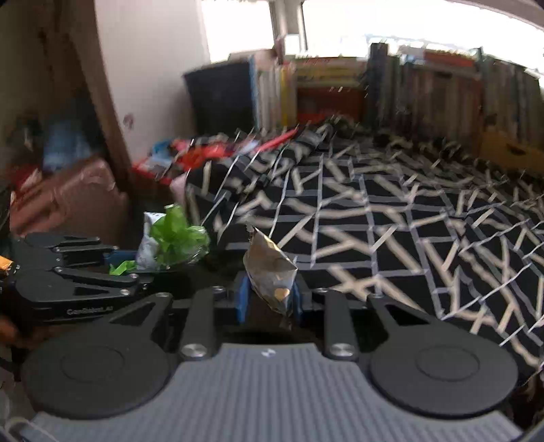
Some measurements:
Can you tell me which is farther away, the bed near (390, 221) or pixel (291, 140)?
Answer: Pixel (291, 140).
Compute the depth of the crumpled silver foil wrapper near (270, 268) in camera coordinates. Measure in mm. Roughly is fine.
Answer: Approximately 132 millimeters.
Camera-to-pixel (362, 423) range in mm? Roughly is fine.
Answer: Approximately 33 millimeters.
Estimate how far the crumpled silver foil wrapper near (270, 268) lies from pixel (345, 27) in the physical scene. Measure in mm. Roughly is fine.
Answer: Approximately 1059 millimeters.
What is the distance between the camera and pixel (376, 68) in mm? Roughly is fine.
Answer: Approximately 592 millimeters.
